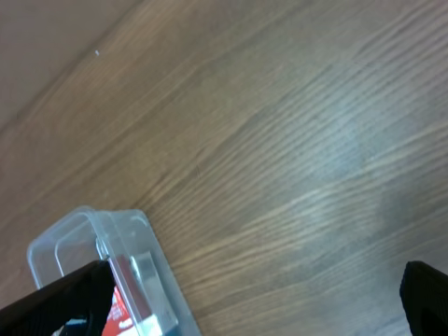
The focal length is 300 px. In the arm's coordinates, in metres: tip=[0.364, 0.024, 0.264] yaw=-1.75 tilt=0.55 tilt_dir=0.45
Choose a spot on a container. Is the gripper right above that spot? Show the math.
Container: at (150, 294)
Going straight down, the gripper lands at: (335, 199)
Error right in the picture ≈ -0.218 m
Error up in the picture ≈ -0.123 m
Picture right, in the arm's axes = (cos(yaw), sin(yaw)) = (cos(-1.75), sin(-1.75)) = (-0.178, -0.984)
Picture up, in the arm's axes = (-sin(yaw), cos(yaw)) = (0.984, -0.178)
Move = error right · picture right + error up · picture up = -0.218 · (-0.178, -0.984) + (-0.123) · (0.984, -0.178) = (-0.082, 0.236) m
Goal = tip + move = (0.364, 0.024) + (-0.082, 0.236) = (0.282, 0.260) m
Length of the move = √((-0.082)² + 0.236²) = 0.250 m
Lined up (within 0.02 m)? 0.250 ≥ 0.02, so no
